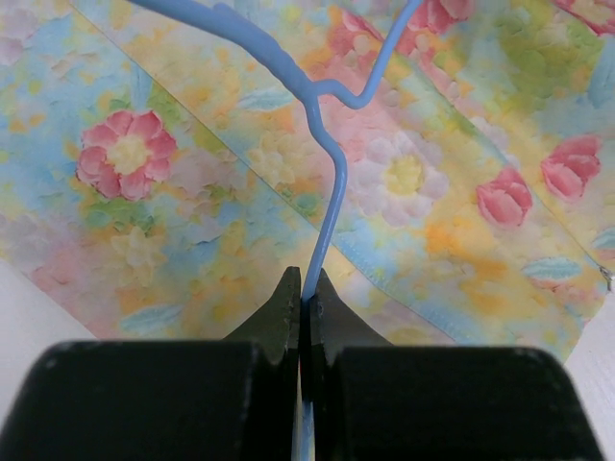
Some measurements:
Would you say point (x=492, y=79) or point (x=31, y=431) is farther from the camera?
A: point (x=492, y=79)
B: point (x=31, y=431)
A: point (x=492, y=79)

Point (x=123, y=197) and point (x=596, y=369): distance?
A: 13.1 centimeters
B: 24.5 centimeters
B: 24.5 centimeters

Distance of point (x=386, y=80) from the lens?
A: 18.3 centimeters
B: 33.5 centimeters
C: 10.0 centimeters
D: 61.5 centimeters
A: 18.3 centimeters

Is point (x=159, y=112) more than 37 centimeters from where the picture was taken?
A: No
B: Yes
A: No

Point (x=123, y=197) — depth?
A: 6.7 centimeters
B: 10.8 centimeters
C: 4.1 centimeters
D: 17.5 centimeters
D: 17.5 centimeters

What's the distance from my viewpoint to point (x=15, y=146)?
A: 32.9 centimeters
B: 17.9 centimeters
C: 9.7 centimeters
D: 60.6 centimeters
B: 17.9 centimeters

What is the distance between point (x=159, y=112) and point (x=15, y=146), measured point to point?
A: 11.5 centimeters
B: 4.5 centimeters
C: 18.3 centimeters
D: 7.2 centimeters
D: 7.2 centimeters

